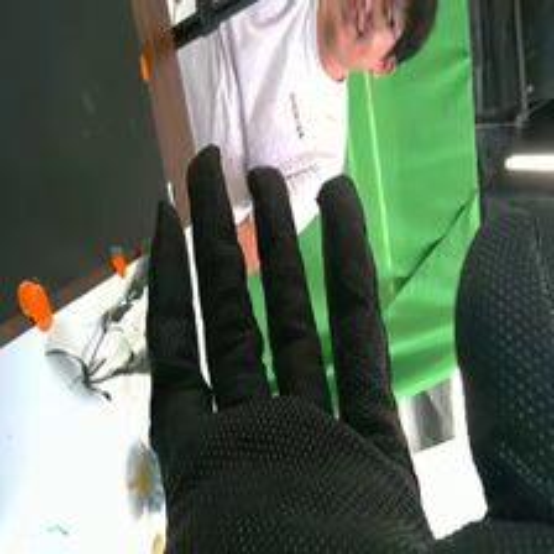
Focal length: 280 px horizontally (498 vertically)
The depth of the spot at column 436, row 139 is 1.506 metres.
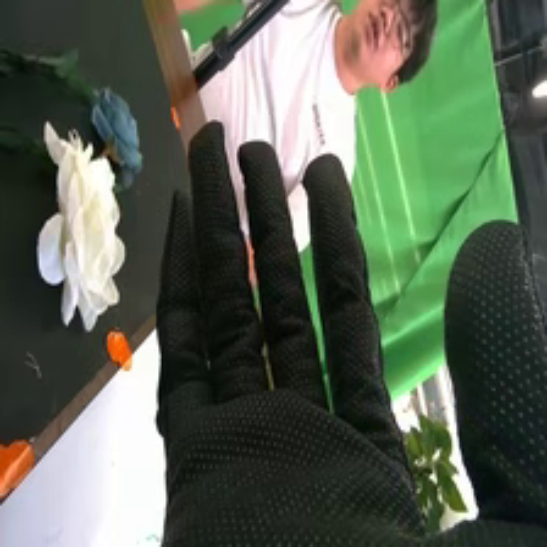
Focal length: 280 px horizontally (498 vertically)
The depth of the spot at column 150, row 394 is 0.224 metres.
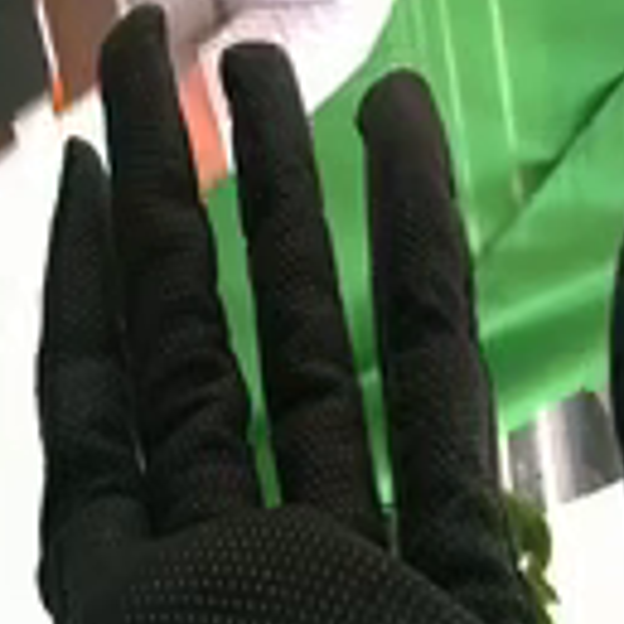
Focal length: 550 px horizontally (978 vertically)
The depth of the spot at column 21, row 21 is 0.301 metres.
